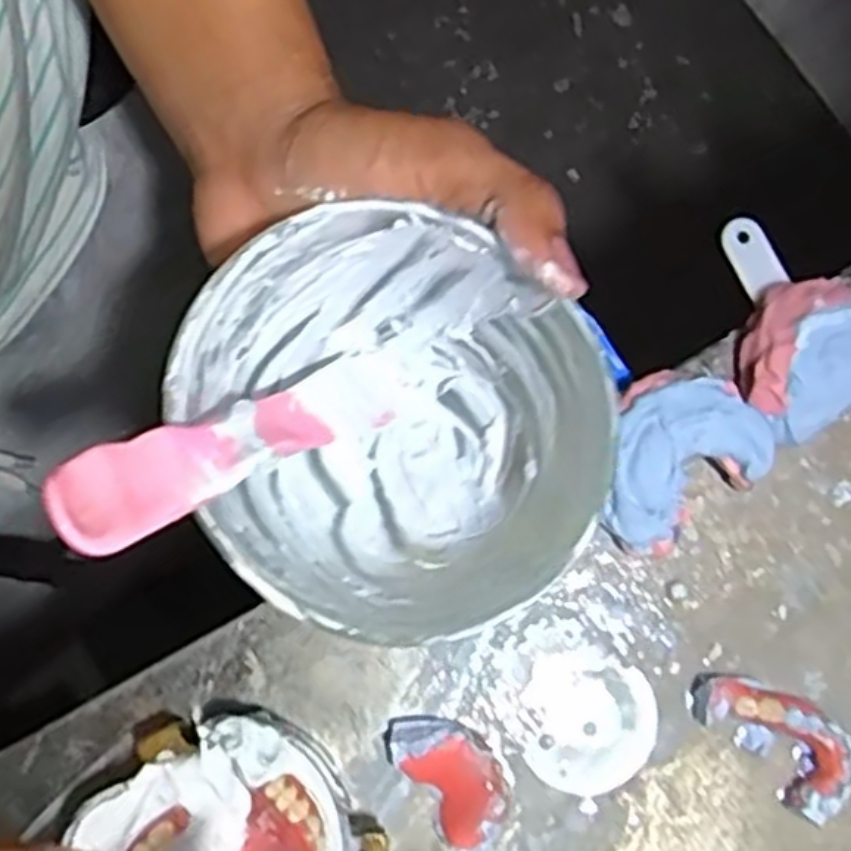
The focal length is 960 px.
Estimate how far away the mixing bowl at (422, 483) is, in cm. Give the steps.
Opposite edges: (163, 421), (618, 421)
Actual span ≈ 15.2 cm
Span in the image = 618 - 163 = 455 px
Distance from the camera = focal length * actual span / span in the image = 960 * 15.2 / 455 = 32.1 cm
